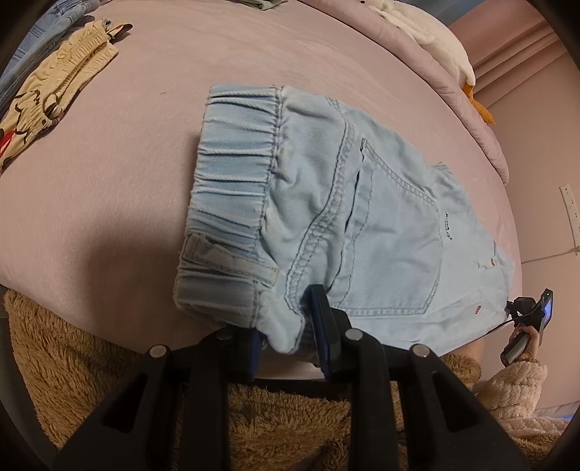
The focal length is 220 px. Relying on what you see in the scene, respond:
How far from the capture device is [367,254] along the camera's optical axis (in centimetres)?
13.4

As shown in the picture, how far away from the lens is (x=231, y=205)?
9.1cm

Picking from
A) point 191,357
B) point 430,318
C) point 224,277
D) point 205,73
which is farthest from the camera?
point 430,318

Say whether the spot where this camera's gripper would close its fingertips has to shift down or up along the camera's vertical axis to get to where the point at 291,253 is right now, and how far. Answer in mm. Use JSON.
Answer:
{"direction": "up", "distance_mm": 27}

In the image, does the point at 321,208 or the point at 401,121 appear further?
the point at 401,121

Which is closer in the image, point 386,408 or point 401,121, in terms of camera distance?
point 386,408

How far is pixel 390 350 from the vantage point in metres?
0.069

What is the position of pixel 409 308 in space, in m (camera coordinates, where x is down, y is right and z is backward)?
(0.056, 0.092, -0.150)

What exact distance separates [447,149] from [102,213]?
0.478 meters

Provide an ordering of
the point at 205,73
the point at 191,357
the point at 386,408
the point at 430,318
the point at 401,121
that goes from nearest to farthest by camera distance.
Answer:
the point at 386,408 < the point at 191,357 < the point at 205,73 < the point at 430,318 < the point at 401,121

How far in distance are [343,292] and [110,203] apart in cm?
13.7

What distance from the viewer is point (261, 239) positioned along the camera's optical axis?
9.6 cm

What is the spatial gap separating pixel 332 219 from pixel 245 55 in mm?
178

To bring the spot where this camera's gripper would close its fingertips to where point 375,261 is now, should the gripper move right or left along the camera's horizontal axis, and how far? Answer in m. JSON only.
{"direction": "right", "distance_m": 0.056}

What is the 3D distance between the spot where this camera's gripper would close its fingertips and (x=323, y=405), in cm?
11.5

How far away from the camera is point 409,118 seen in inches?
10.41

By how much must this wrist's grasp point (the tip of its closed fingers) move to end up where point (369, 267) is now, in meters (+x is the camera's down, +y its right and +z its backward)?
(-0.015, 0.051, -0.005)

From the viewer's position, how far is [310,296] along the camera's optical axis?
105 mm

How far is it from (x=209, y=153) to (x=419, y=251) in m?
0.163

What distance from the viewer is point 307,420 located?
0.449 feet

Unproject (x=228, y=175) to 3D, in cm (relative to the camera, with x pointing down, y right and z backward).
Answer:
(-2.6, -2.6, -9.0)

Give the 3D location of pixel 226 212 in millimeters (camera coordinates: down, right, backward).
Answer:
(-10, -26, -90)

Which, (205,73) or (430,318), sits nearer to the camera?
(205,73)

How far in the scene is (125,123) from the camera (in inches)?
3.80

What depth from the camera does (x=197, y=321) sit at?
0.097 m

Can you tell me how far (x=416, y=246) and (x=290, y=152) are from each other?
0.125 metres

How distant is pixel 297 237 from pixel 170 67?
0.167 metres
